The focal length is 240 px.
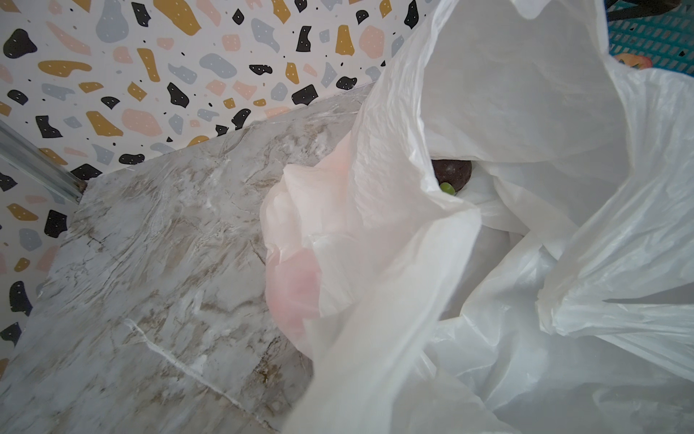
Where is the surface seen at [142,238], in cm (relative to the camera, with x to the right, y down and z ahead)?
(-32.0, 1.4, 38.8)

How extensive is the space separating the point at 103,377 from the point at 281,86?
52.6cm

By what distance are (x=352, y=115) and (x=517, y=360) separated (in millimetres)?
435

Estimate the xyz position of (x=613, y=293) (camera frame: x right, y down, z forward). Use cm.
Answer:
(15.5, 3.4, 13.9)

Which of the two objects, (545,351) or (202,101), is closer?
(545,351)

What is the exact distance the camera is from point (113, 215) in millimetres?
432

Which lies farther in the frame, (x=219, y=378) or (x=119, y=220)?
(x=119, y=220)

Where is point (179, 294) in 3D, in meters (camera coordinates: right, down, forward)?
(-0.216, 0.081, 0.322)

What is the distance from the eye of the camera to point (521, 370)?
0.707 feet

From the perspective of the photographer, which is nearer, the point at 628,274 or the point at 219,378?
the point at 628,274

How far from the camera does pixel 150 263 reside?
1.176 feet

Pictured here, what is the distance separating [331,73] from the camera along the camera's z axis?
53.5 cm

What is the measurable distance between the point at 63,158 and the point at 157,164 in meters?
0.179

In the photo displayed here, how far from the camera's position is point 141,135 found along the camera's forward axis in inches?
19.75

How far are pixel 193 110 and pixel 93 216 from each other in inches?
10.13

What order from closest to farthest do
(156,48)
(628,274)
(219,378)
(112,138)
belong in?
1. (628,274)
2. (219,378)
3. (156,48)
4. (112,138)

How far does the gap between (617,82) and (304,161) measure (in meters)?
0.369

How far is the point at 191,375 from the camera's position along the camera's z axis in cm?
26.4

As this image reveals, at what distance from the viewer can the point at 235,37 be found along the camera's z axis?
441mm

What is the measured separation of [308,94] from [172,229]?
382mm

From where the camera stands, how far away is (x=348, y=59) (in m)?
0.527

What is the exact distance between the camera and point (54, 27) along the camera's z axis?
365mm

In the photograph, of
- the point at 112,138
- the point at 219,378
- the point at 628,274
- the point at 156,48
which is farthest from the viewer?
the point at 112,138
